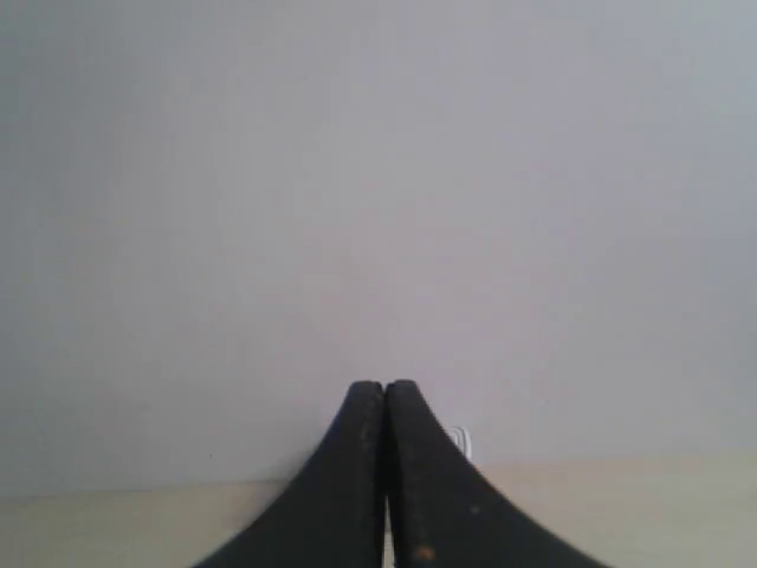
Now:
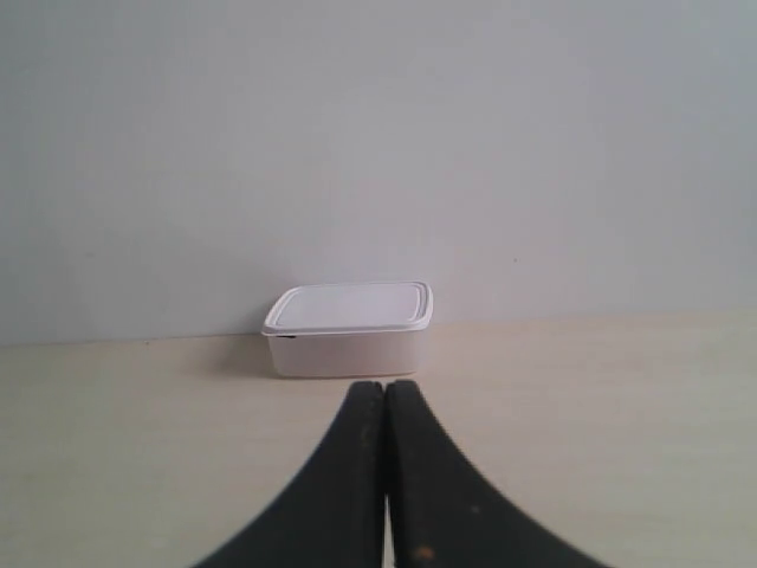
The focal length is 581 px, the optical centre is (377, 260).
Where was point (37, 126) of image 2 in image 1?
[109, 299]
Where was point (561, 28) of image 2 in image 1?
[570, 202]
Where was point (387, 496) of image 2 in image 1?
on the gripper
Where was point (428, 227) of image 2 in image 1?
[462, 378]
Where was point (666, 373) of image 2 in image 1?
[707, 527]
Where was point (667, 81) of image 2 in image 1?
[674, 242]
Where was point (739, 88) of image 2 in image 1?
[743, 245]
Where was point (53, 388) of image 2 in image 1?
[112, 549]
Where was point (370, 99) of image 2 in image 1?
[403, 266]
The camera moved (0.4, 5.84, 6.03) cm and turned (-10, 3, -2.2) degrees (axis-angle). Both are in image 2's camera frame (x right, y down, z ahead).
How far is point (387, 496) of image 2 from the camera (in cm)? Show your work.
Same point in image 1: it moves with the camera, so can't triangulate
Depth ≈ 10.4 cm
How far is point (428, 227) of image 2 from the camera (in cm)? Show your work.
Same point in image 1: (462, 378)
Lens distortion: small
Corrected for the turn = (462, 378) rotated by (10, -3, 2.2) degrees = (427, 277)
Parallax in y = 277 - 227 = 50 px
Pixels from centre = 277 - 260 = 17 px
Depth = (focal length · move down - pixels from centre · move ahead) / parallax = (581 · 5.84 - 17 · 6.03) / 50 = (3393.04 - 102.51) / 50 = 3290.53 / 50 = 65.8 cm
